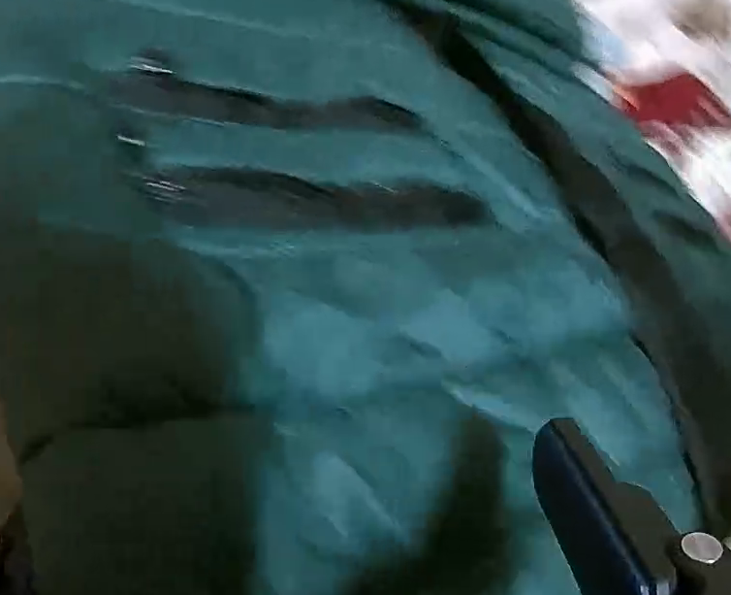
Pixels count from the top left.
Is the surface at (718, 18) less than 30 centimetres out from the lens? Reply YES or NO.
NO
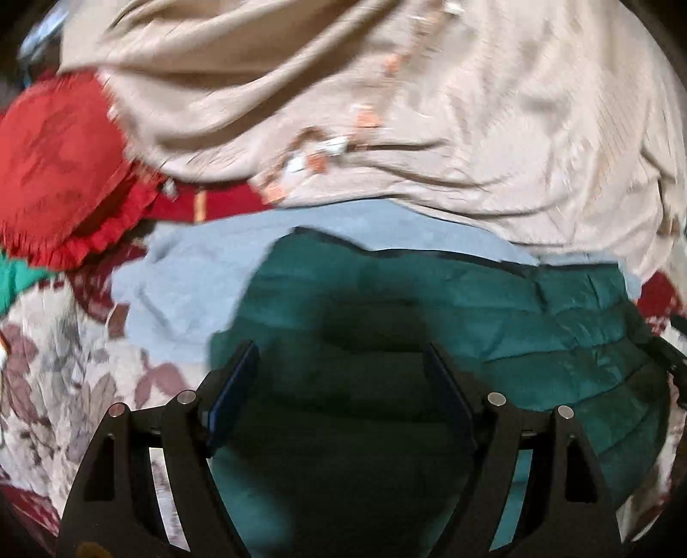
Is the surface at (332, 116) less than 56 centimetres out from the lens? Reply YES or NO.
YES
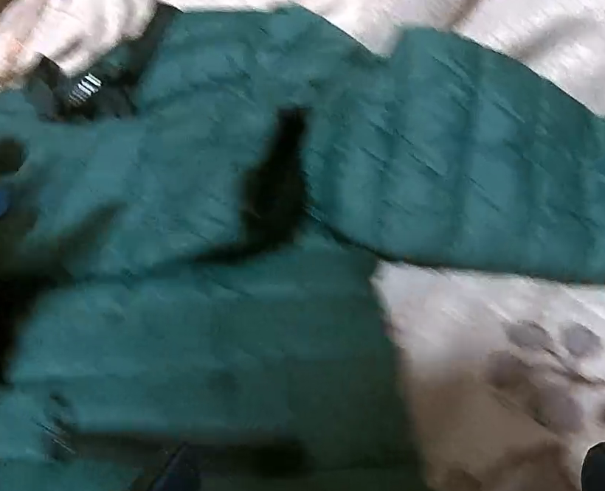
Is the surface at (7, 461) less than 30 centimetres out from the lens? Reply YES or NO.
YES
